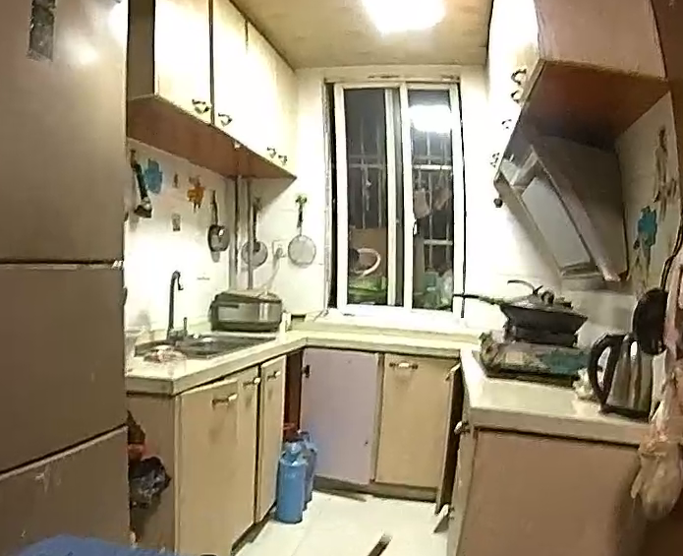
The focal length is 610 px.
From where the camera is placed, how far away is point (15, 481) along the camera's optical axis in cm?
85.2

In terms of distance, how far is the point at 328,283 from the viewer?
352.6 cm

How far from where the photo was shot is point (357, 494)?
2970mm

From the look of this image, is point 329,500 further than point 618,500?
Yes

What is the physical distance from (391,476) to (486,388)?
1361mm

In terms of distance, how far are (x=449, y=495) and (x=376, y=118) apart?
2115 millimetres

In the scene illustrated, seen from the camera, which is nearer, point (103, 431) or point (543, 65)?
point (103, 431)

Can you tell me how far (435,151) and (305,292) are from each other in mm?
1144

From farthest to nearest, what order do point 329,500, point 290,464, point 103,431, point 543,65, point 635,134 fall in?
point 329,500 > point 290,464 > point 635,134 > point 543,65 > point 103,431

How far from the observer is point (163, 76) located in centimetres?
187.3

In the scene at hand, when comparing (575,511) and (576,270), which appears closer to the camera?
(575,511)

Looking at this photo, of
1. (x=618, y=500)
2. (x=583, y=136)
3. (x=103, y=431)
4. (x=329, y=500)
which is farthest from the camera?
(x=329, y=500)

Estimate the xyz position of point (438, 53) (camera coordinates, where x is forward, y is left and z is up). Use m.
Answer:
(3.166, -0.589, 1.235)

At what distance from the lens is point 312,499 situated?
113.08 inches

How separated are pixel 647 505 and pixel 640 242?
2.992 feet

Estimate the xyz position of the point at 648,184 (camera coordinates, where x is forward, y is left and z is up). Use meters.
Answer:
(1.716, -0.972, 0.334)

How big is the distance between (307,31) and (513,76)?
1.440 m

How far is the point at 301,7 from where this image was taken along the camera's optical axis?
8.692 ft

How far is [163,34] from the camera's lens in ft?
6.156

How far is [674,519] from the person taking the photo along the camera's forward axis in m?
1.200

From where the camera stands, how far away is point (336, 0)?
2.567 meters

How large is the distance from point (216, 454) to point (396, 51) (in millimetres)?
2378

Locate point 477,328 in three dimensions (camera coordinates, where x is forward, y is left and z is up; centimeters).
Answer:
(332.2, -76.0, -24.7)
